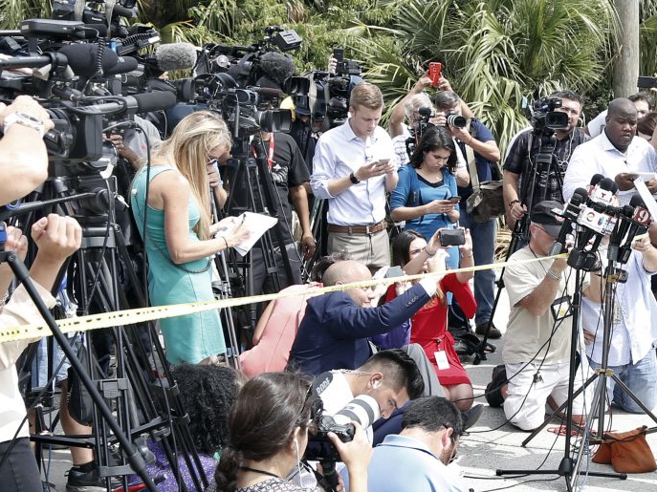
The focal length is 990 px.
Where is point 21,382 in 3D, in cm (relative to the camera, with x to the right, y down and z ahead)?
(-132, 59, 427)

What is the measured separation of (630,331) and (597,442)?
1.04 m

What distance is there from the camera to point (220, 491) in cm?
278

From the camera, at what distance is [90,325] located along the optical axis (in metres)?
2.99

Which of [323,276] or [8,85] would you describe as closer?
[8,85]

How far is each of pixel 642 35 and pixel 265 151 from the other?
33.3 feet

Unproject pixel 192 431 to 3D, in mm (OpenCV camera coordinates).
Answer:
(-494, 675, 3599)

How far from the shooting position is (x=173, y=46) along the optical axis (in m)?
6.71

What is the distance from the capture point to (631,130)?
647 centimetres

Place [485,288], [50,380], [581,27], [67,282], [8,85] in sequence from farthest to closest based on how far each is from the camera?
1. [581,27]
2. [485,288]
3. [67,282]
4. [50,380]
5. [8,85]

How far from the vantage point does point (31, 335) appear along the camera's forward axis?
2669 mm

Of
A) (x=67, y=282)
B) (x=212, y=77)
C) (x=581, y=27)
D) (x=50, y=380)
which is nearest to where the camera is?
(x=50, y=380)

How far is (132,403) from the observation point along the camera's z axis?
3.23 metres

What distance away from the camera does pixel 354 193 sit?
6.72 m

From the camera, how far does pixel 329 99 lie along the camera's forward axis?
7479 mm

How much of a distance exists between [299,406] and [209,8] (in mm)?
10321

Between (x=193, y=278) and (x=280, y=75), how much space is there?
2575 millimetres

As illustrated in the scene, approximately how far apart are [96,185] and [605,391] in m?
2.91

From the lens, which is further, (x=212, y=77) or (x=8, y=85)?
(x=212, y=77)

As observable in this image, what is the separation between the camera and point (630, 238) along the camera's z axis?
4682 millimetres

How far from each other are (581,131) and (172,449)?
16.1ft

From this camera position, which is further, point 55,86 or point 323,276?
point 323,276

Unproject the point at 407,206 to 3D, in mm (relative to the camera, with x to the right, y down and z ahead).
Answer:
(558, -276, 6961)
